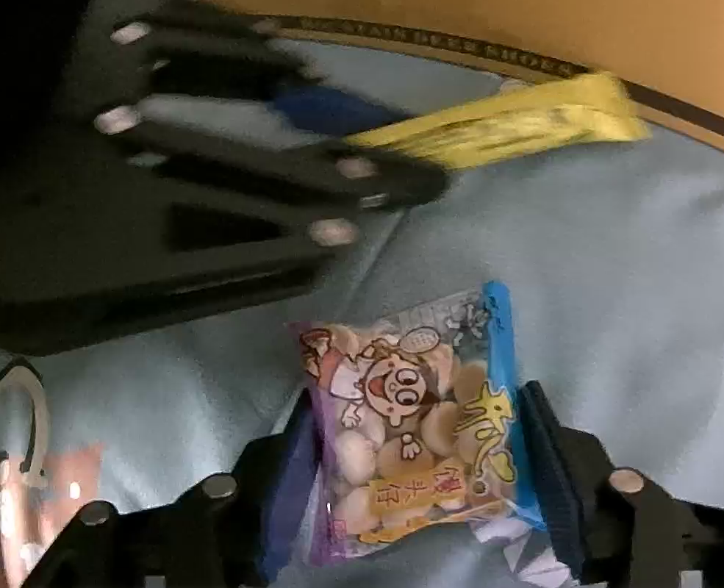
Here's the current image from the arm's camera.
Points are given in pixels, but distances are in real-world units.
> how far point <411, 398> from point <425, 392>
Reply in plain English.
Around 4 millimeters, point to point.
> Point <160, 550> or point <425, 392>, farther from camera? Reply in plain English.
Point <425, 392> is the more distant one.
> Say the depth of point <538, 439>. Reply in plain English.
Maybe 91 millimeters.
> Camera distance of point <143, 400>? Reply in plain English.
Roughly 156 millimeters from the viewpoint.
> what depth is point <411, 398> at
Reply in plain English.
Estimated at 110 millimeters.
